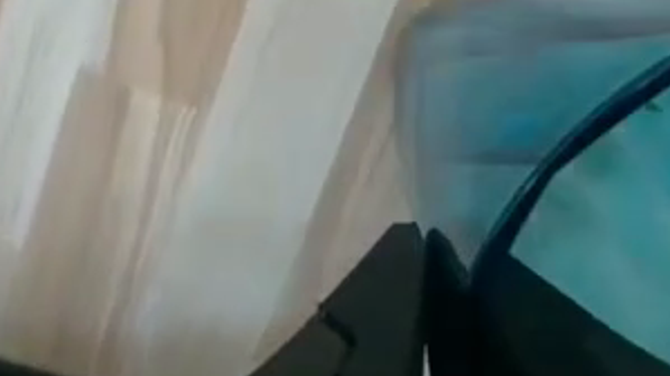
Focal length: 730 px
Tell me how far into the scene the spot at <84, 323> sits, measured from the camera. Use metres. 0.270 metres, roughly.
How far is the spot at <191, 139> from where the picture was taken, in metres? Roughly 0.249 metres from the viewpoint.
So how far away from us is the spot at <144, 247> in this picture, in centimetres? Roughly 26.1 centimetres from the viewpoint.
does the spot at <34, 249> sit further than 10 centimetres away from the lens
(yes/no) yes
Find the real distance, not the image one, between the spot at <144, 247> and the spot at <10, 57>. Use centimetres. Looks like 7.8 centimetres.
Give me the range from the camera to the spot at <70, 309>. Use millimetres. Looks like 267 millimetres.
